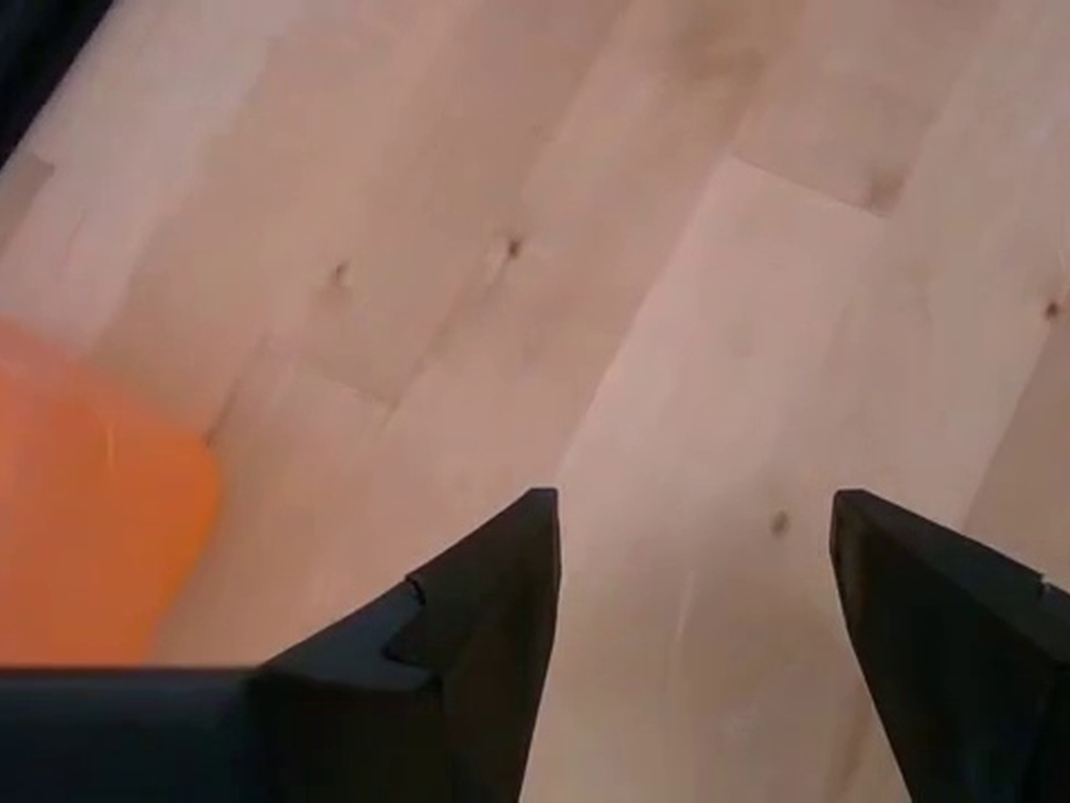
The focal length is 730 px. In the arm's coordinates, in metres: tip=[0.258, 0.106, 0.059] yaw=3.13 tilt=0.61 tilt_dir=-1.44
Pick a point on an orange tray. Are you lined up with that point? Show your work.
Orange tray: pixel (32, 502)
Where the gripper would land if lowered vertically: (700, 556)
Error right in the image: about -0.126 m
Error up in the image: about 0.009 m
Image right, in the arm's axes = (cos(yaw), sin(yaw)) = (cos(3.13), sin(3.13)) = (-1.000, 0.012)
Image up, in the arm's axes = (-sin(yaw), cos(yaw)) = (-0.012, -1.000)
Move = error right * image right + error up * image up = -0.126 * (-1.000, 0.012) + 0.009 * (-0.012, -1.000) = (0.126, -0.011) m
Goal = tip + move = (0.258, 0.106) + (0.126, -0.011) = (0.384, 0.095) m
Length of the move = sqrt(0.126^2 + (-0.011)^2) = 0.126 m
Lined up (within 0.02 m)? 0.126 >= 0.02, so no
